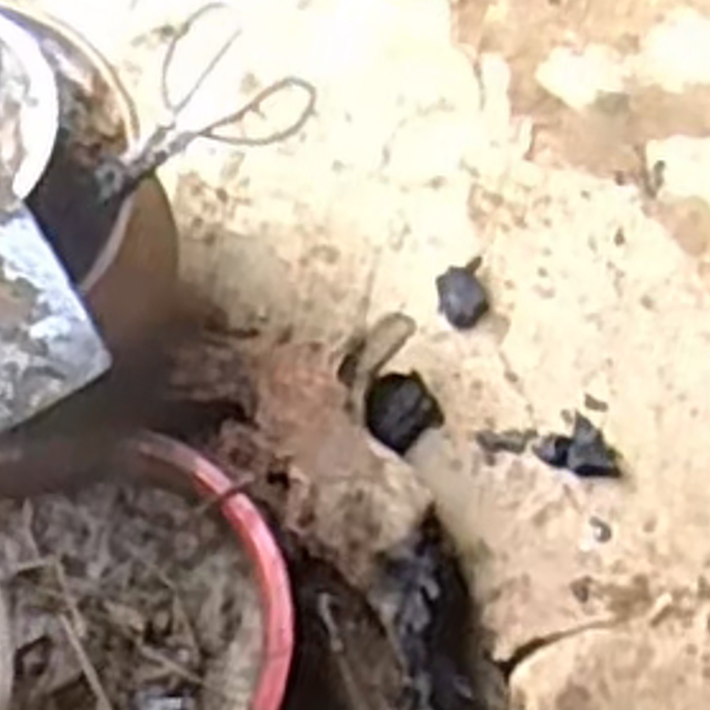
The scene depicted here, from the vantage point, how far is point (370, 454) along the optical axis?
3.556 ft

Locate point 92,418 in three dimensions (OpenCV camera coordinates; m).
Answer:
(-0.196, 0.048, 1.166)

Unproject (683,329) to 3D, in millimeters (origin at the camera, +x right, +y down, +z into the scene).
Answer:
(258, -20, 1170)

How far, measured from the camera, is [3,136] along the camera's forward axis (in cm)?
100.3

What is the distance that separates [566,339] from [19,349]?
1.765 feet

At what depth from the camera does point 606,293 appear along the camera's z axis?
118.5cm

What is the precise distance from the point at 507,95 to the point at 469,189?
0.10 metres

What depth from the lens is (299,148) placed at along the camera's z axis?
1.26m

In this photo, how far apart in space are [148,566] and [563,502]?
317 millimetres

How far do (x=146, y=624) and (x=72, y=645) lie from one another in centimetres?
5.4

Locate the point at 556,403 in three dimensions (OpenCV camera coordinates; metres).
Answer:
(0.154, 0.037, 1.150)

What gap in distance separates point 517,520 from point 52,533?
0.35 metres

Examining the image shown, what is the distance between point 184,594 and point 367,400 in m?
0.20

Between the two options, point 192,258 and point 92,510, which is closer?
point 92,510

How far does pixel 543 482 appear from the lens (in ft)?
3.70

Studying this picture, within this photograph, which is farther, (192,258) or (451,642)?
(192,258)

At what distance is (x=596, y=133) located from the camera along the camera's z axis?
4.073ft

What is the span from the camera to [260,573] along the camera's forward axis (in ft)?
3.61

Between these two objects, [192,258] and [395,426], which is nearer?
[395,426]

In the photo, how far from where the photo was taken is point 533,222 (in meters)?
1.21

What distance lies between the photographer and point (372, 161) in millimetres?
1249
